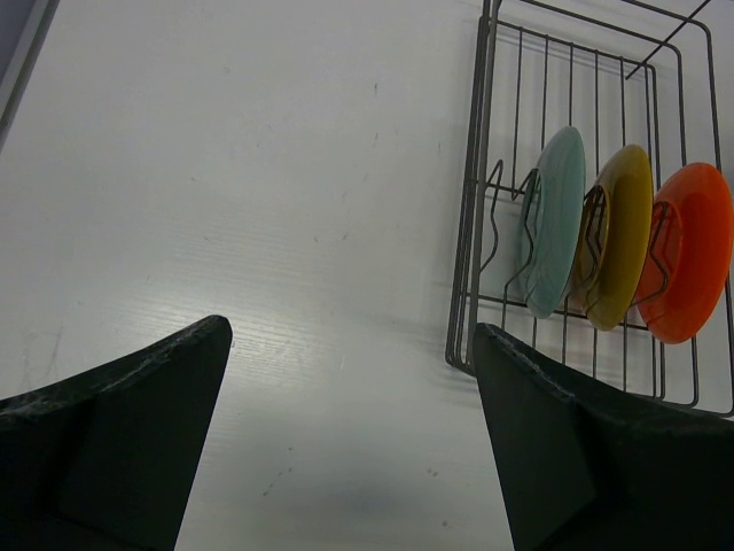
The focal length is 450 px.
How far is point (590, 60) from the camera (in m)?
0.50
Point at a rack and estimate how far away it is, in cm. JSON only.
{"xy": [541, 56], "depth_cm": 48.7}
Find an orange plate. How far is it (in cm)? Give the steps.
Position in the image: (692, 247)
Endpoints: (670, 342), (705, 164)
Size in the image = sqrt((705 - 670)^2 + (342 - 164)^2) = 181 px
Actual size: about 14.2 cm
Distance = focal length * actual size / size in the image = 450 * 14.2 / 181 = 35.3 cm
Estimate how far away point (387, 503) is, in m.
0.35
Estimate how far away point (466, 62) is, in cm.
46.7
